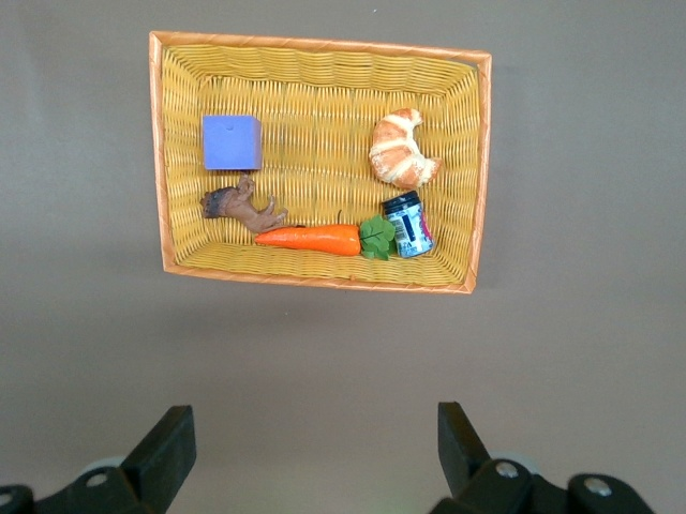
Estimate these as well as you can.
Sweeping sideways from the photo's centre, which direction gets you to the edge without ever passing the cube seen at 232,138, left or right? right
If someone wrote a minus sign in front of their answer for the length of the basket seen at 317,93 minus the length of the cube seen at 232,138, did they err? yes
